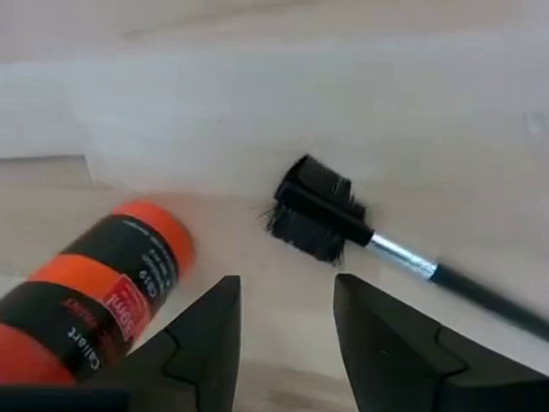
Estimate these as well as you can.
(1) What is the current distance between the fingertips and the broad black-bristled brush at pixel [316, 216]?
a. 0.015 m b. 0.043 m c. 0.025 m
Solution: c
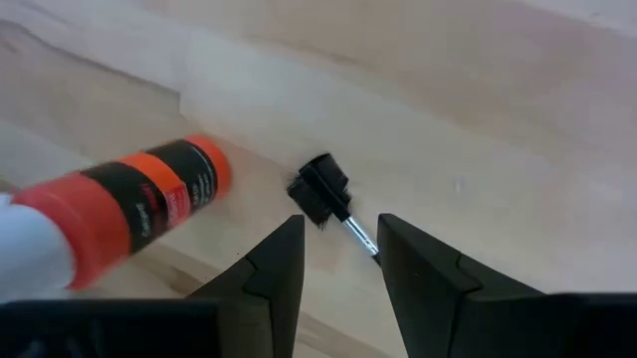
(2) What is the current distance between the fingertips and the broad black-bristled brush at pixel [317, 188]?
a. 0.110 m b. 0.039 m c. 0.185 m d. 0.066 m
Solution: b
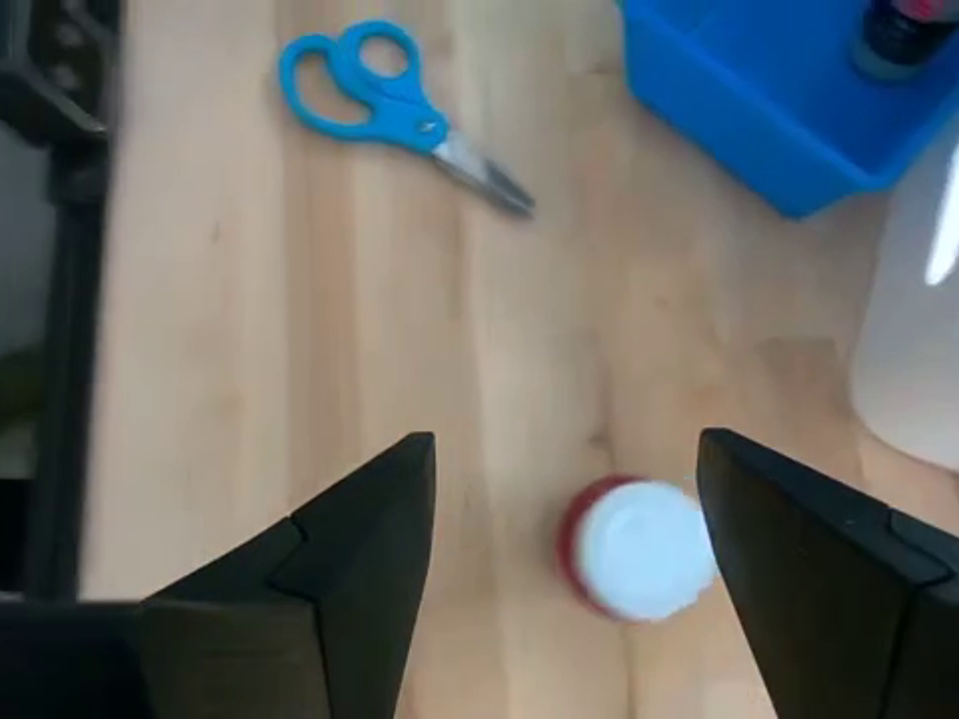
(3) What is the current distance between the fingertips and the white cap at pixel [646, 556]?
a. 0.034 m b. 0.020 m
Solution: a
